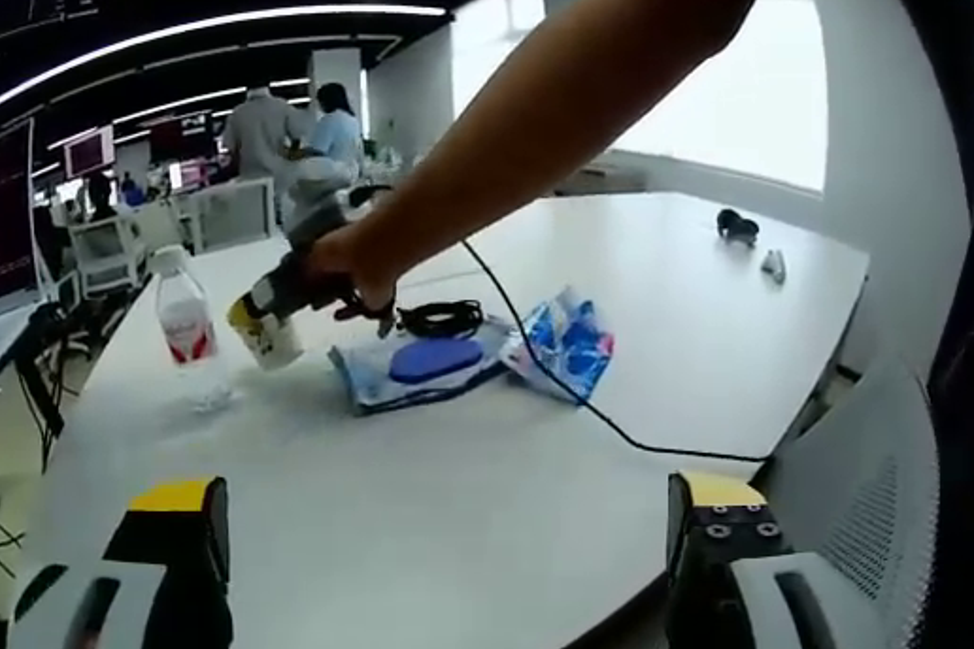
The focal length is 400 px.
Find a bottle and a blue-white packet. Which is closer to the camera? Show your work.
Bottle: at (184, 314), depth ≈ 33.6 cm
Blue-white packet: at (570, 338), depth ≈ 42.3 cm
Comparison: 33.6 < 42.3
Closer to the camera: bottle
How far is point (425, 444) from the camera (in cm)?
33.5
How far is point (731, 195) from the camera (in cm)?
192.0
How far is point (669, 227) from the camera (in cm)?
103.5
